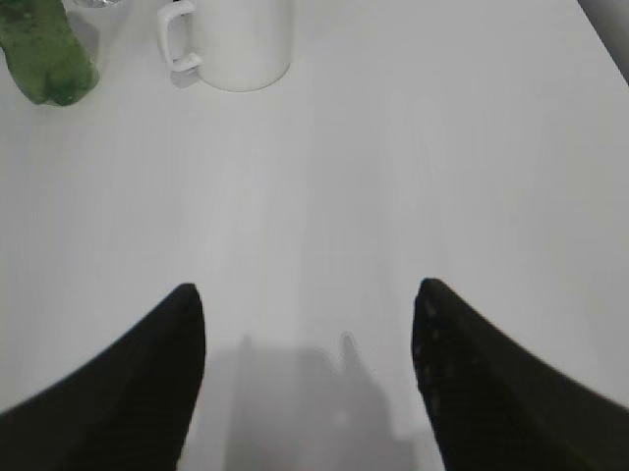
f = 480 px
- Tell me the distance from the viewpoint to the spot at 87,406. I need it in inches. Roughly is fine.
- 3 inches, roughly.
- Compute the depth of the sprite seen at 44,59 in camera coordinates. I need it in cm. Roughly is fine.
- 37 centimeters or so.
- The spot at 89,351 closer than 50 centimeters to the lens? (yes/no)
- Yes.
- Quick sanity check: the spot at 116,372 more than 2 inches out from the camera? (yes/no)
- Yes.
